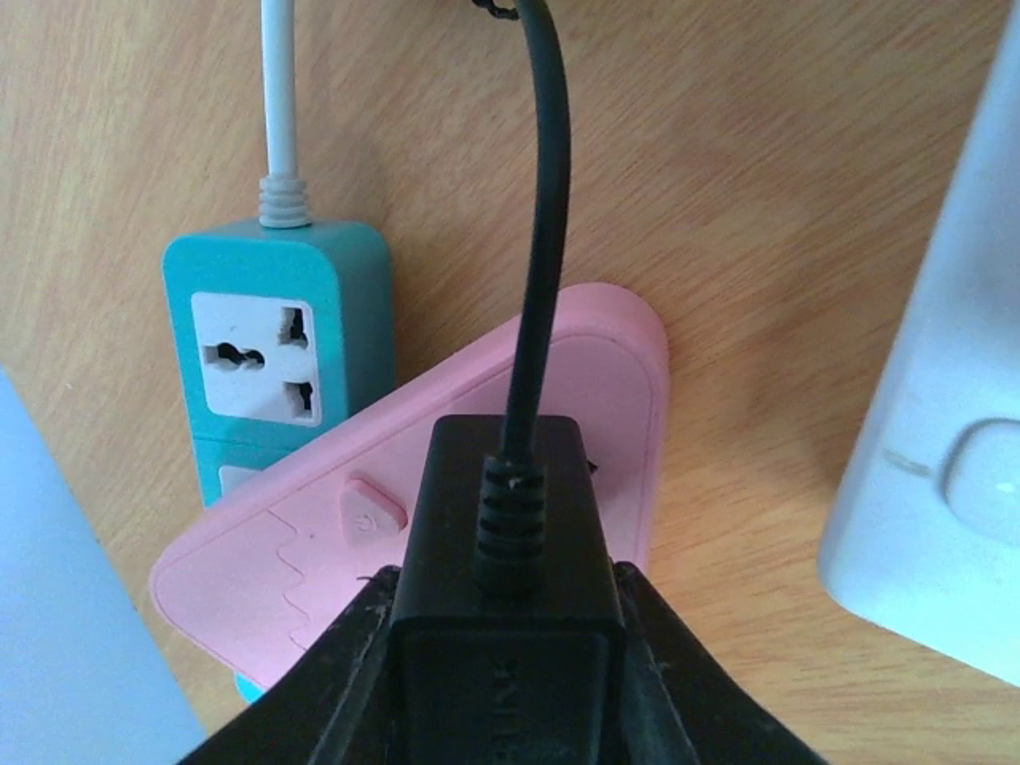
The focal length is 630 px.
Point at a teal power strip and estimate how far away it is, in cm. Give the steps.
Pixel: (281, 311)
Edges: (181, 371), (393, 334)
Apparent size = √((393 − 181)² + (371 − 334)²) = 215 px
Physical size ≈ 5.3 cm
Distance from the camera = focal length × physical size ÷ apparent size = 630 × 5.3 ÷ 215 = 15.5 cm
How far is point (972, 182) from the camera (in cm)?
7.2
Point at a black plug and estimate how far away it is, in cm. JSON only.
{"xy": [504, 678], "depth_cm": 6.9}
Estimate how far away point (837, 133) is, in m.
0.103
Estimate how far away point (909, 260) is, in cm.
10.2
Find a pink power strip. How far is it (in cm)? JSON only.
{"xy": [252, 582], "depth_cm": 14.4}
